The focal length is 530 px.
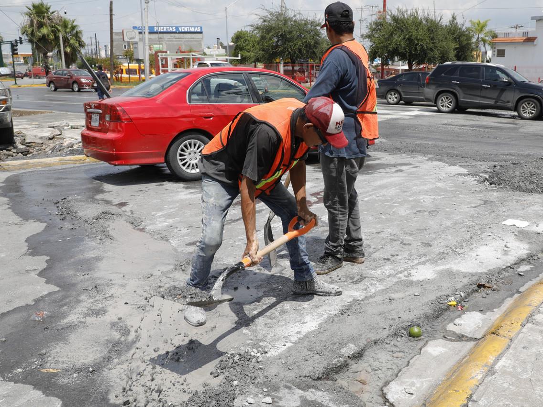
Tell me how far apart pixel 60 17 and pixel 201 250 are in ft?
201

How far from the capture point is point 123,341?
3.37 meters

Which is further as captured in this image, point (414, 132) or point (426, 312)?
point (414, 132)

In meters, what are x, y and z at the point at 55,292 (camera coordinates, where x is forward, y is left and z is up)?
(4.08, 1.67, -0.69)

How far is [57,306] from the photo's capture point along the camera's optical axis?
12.6 feet

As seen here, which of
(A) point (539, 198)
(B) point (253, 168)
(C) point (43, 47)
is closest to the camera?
(B) point (253, 168)

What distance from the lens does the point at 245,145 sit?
3202 millimetres

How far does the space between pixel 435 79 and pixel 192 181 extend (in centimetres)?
1296

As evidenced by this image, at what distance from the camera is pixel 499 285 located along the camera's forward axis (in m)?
4.24

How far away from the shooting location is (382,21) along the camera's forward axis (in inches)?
1437

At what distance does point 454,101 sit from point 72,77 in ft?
82.9

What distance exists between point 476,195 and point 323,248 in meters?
2.76

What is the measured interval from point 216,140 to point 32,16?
2363 inches

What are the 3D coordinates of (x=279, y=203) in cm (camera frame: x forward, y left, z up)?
(375, -5, 0)

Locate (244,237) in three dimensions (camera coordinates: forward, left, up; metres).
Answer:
(5.32, 0.27, -0.34)

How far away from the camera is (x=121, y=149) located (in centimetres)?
725

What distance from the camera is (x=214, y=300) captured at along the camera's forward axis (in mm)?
3146

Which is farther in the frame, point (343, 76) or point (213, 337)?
point (343, 76)

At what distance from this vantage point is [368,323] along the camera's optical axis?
11.9ft

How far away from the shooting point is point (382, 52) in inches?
1402

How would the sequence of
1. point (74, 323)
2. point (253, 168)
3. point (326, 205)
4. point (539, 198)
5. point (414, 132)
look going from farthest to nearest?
point (414, 132), point (539, 198), point (326, 205), point (74, 323), point (253, 168)

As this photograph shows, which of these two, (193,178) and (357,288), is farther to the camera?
(193,178)

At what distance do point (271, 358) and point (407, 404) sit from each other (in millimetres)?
817
